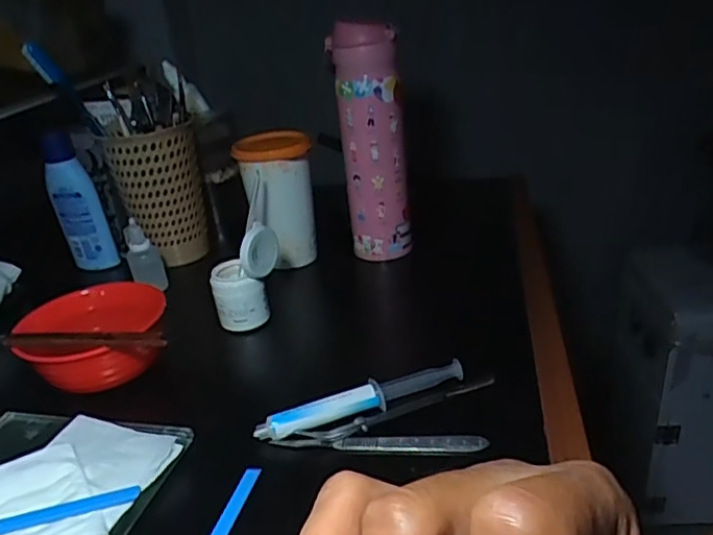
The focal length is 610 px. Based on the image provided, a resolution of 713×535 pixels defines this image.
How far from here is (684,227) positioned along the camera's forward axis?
1100 millimetres

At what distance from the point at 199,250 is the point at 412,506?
1.882ft

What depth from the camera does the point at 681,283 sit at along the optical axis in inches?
42.34

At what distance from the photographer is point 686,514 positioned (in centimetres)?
114.8

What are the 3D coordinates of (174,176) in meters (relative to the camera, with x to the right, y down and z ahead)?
(-0.181, -0.090, 0.629)

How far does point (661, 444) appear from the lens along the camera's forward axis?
109.2 centimetres

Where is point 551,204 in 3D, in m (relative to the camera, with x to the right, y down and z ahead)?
(0.320, -0.102, 0.998)

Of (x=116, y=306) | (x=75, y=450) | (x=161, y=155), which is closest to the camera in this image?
(x=75, y=450)

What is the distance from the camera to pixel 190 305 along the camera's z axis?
25.31 inches

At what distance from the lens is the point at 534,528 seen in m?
0.13

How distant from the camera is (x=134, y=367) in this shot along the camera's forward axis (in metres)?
0.46

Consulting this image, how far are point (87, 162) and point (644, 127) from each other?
0.68 metres

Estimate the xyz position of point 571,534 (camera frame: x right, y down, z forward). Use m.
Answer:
(0.046, 0.057, 0.128)

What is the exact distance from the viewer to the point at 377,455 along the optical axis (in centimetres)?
38.2

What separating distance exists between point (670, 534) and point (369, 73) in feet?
3.67

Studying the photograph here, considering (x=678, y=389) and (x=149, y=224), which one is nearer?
(x=149, y=224)

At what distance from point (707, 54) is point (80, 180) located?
68.5 cm

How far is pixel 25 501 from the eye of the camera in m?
0.36

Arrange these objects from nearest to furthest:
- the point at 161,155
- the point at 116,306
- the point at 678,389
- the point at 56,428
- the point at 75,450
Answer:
1. the point at 75,450
2. the point at 56,428
3. the point at 116,306
4. the point at 161,155
5. the point at 678,389

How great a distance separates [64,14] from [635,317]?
103.6 cm

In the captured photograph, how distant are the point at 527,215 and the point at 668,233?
0.963 ft

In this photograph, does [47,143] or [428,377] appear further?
[47,143]

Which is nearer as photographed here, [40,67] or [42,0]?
[40,67]
